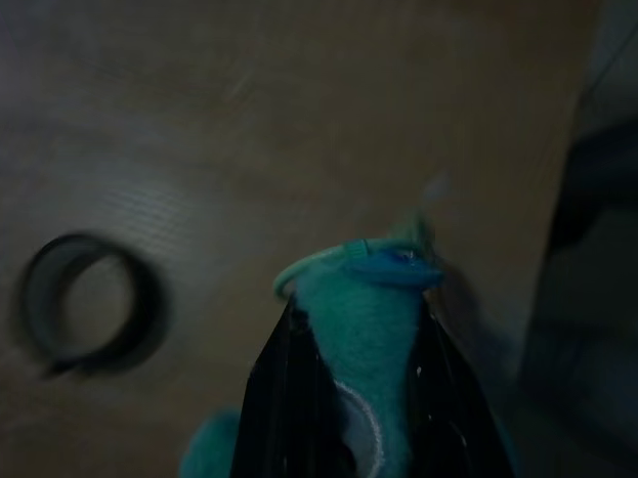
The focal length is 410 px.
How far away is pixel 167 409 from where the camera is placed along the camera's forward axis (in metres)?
0.155

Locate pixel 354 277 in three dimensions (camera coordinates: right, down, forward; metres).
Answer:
(0.008, 0.008, 0.087)

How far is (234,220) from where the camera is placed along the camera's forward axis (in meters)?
0.166

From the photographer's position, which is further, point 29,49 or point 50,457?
point 29,49

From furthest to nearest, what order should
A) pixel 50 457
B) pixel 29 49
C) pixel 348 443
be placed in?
pixel 29 49 > pixel 50 457 > pixel 348 443

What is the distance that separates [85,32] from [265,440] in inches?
8.00

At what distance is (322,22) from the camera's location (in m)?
0.179

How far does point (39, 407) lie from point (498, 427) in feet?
0.552

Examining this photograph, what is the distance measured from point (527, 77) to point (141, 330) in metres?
0.184

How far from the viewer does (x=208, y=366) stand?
156 mm

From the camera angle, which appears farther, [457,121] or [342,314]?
[457,121]

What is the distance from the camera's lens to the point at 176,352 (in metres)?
0.158

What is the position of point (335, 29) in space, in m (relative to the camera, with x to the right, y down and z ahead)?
(0.007, -0.090, 0.178)

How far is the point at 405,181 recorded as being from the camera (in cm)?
16.2

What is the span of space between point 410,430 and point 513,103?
5.55 inches

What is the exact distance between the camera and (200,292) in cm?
16.2

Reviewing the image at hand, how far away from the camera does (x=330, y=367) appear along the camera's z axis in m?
0.076
